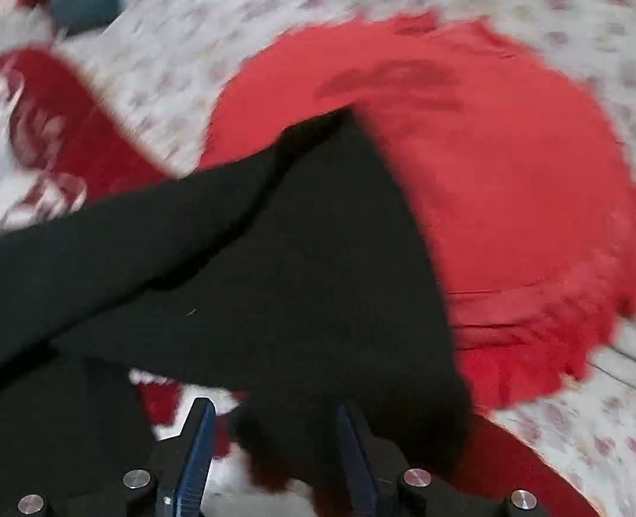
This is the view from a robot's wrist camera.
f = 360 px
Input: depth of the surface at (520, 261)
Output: 19.6 cm from the camera.
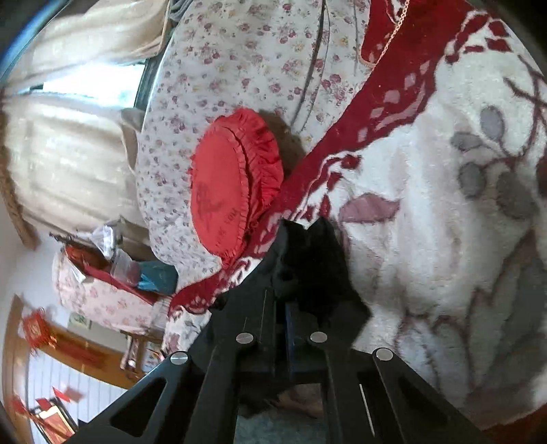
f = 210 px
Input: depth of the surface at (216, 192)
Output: 47.8 cm from the camera.
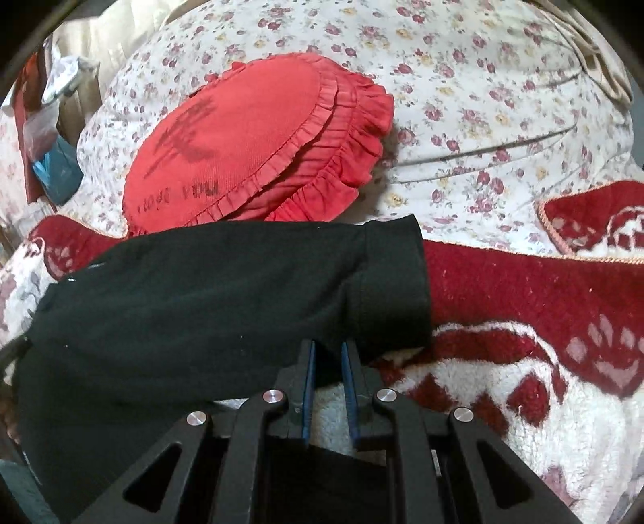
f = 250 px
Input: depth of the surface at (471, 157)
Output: 27.8 cm from the camera.
